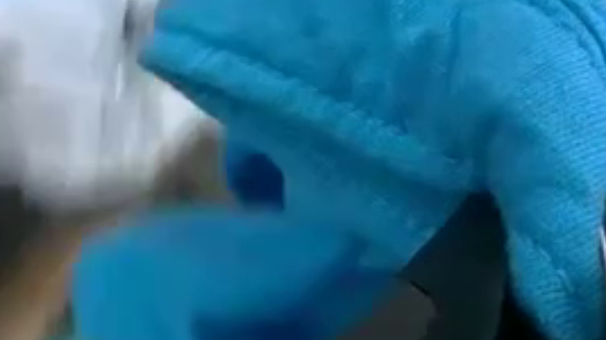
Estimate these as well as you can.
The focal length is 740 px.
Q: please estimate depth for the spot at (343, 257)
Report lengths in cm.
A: Its depth is about 13.0cm.
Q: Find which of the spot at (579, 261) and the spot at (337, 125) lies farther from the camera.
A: I think the spot at (337, 125).
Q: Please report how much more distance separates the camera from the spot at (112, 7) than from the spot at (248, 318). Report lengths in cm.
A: Roughly 36.7cm farther from the camera.
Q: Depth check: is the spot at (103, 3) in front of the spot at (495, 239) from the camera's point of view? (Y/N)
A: N
